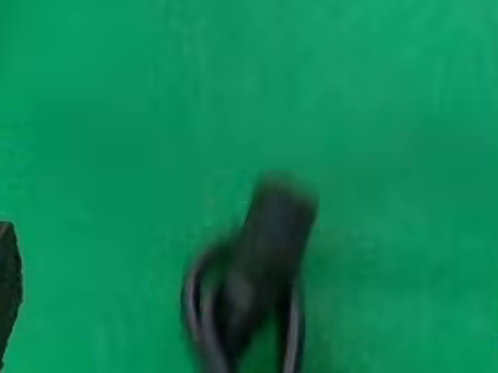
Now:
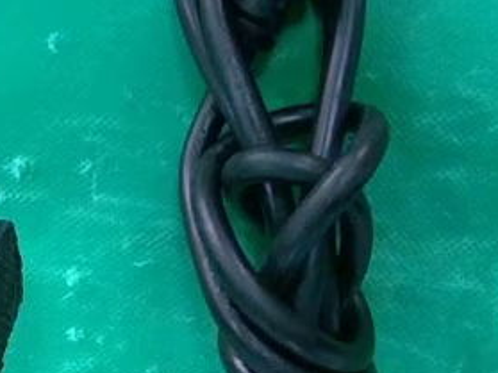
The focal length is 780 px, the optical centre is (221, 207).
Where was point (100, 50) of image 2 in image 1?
[134, 346]
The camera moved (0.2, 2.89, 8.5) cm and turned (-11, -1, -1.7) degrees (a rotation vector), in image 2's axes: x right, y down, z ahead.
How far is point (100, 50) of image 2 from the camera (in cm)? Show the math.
Match in image 1: (134, 346)
Lens distortion: small
Without the rotation = (134, 346) rotated by (11, 1, 1.7) degrees = (147, 192)
Disparity in y = 192 − 50 = 142 px
Pixels from centre = 192 − 207 = -15 px
Depth = (focal length × move down − pixels from centre × move ahead) ÷ disparity = (780 × 2.89 − (-15) × 8.5) ÷ 142 = (2254.2 − (-127.5)) ÷ 142 = 2381.7 ÷ 142 = 16.8 cm
